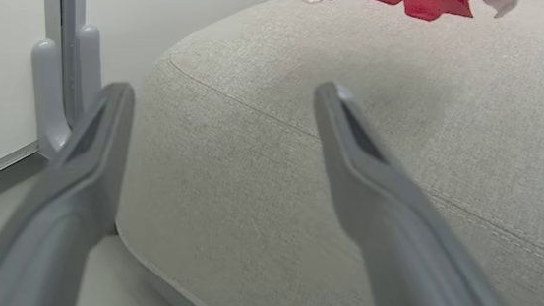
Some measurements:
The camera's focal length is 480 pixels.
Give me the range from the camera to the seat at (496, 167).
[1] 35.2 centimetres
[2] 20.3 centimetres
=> [1] 35.2 centimetres
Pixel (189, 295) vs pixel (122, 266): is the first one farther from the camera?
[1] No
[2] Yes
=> [1] No
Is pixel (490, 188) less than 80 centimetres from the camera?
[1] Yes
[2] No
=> [1] Yes
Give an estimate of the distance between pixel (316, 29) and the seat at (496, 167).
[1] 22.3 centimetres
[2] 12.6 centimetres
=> [1] 22.3 centimetres
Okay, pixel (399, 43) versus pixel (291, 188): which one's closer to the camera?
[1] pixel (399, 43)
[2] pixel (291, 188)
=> [2] pixel (291, 188)
